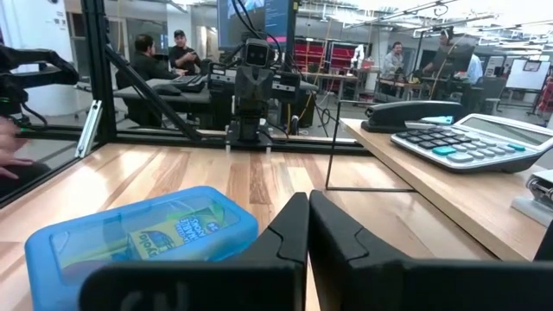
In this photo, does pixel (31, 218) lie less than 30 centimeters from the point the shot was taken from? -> No
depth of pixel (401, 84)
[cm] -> 458.8
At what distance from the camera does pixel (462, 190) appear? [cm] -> 25.1
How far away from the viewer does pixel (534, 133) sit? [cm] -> 32.6
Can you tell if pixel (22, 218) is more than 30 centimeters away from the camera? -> Yes
